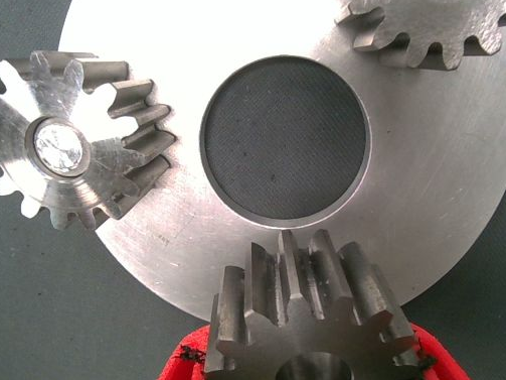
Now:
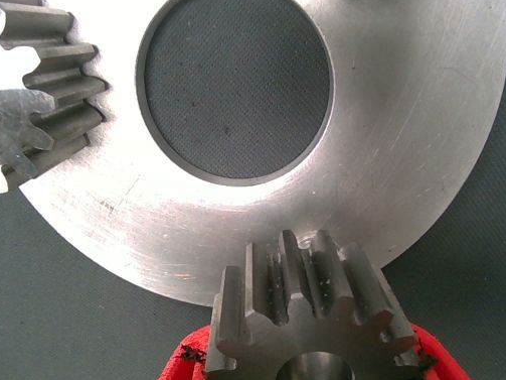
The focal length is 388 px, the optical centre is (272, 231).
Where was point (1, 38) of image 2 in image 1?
[109, 109]
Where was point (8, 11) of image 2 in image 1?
[118, 89]
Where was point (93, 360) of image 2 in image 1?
[132, 376]
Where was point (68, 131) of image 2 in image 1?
[148, 180]
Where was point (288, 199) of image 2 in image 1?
hidden
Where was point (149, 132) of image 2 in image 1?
[206, 176]
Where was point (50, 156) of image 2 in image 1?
[131, 200]
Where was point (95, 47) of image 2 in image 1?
[168, 107]
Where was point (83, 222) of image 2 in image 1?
[142, 252]
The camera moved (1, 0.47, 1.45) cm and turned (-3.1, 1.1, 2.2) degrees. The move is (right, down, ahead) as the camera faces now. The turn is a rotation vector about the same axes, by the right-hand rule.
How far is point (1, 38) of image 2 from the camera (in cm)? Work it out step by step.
Same point in image 1: (109, 109)
Lens distortion: small
With the camera's turn undone = (109, 109) rotated by (3.1, -1.1, -2.2) degrees = (92, 91)
Disparity in x = 92 - 1 = 91 px
Pixels from centre = 92 - 272 = -180 px
Depth = (focal length * move right - pixels from centre * move ahead) / disparity = (388 * 1 - (-180) * 1.45) / 91 = (388 - (-261)) / 91 = 649 / 91 = 7.1 cm
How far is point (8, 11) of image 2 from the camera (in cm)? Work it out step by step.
Same point in image 1: (118, 89)
Lens distortion: small
With the camera's turn undone = (118, 89) rotated by (3.1, -1.1, -2.2) degrees = (100, 70)
Disparity in x = 100 - 8 = 92 px
Pixels from centre = 100 - 272 = -172 px
Depth = (focal length * move right - pixels from centre * move ahead) / disparity = (388 * 1 - (-172) * 1.45) / 92 = (388 - (-249.4)) / 92 = 637.4 / 92 = 6.9 cm
